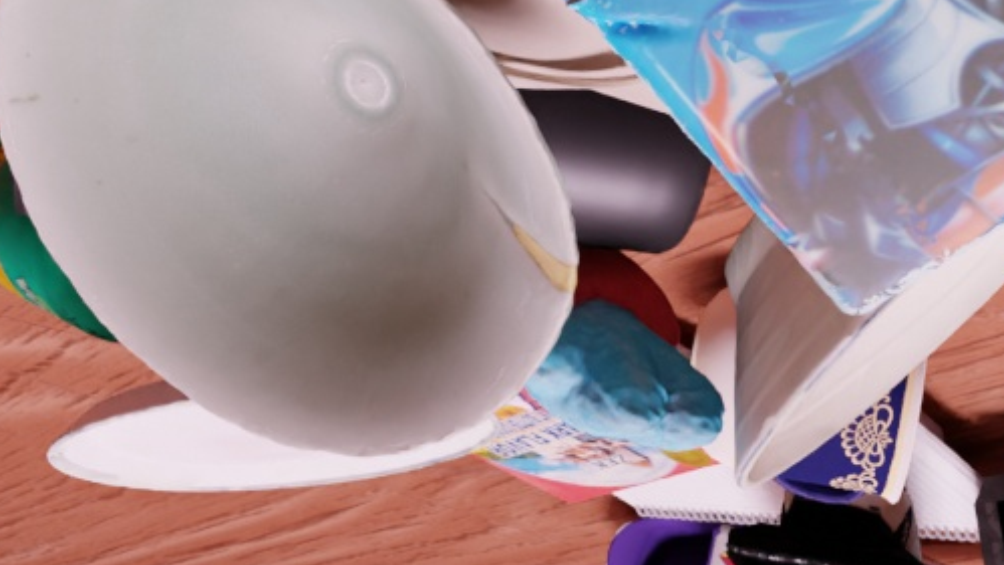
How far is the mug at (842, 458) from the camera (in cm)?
77.0
